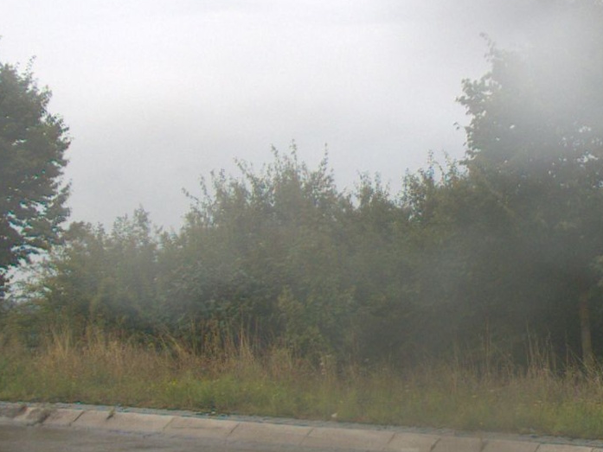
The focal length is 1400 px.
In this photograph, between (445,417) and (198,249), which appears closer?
(445,417)

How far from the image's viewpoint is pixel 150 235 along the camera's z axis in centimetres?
2450

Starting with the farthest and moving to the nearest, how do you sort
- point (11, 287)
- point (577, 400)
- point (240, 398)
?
point (11, 287) > point (240, 398) > point (577, 400)

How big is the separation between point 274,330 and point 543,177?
570 centimetres

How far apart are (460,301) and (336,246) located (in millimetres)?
4449

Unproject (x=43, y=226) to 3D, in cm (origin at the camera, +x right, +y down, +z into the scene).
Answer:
(-483, 2, 2704)

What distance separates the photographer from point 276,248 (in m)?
21.1

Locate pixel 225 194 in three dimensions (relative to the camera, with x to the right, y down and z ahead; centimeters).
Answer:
(-137, -56, 2584)

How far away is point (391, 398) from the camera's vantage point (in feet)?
47.9

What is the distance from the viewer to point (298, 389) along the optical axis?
15.9m

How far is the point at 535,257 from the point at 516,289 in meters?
0.59

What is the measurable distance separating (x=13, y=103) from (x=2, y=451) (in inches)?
419

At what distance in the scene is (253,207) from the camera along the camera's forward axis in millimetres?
25394

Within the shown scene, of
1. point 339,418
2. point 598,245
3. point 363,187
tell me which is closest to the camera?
point 339,418

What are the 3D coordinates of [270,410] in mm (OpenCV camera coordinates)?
(-316, 1801, 14442)

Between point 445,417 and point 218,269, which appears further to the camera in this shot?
point 218,269

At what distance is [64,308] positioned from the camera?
23867 millimetres

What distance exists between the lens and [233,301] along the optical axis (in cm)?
2228

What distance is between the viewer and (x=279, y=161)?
85.5 feet

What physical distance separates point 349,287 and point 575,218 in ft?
16.5

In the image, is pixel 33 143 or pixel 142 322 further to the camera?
pixel 33 143

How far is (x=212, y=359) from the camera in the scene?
66.4 feet

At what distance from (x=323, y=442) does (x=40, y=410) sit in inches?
180
